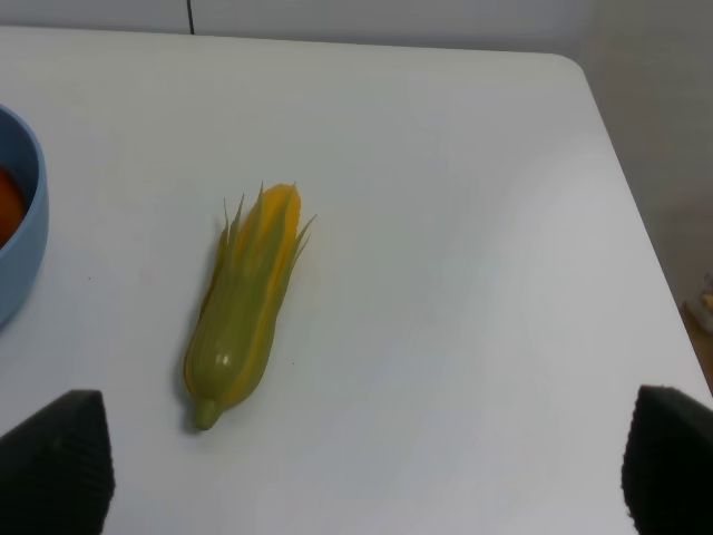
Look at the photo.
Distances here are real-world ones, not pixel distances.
how far is it point (490, 373) to point (93, 337)
Approx. 26.7 cm

what depth is point (490, 373) at
Approx. 46.1 cm

Need depth of point (91, 59) from the camera.
Approx. 65.4 cm

What is the depth value of point (579, 244)?
Approx. 55.0 cm

Taking depth into account, what's the distance between point (579, 244) and point (22, 388)?
Approx. 41.7 cm

Does point (93, 337) appear closer to the camera than point (680, 87) in this picture? True or false?
True

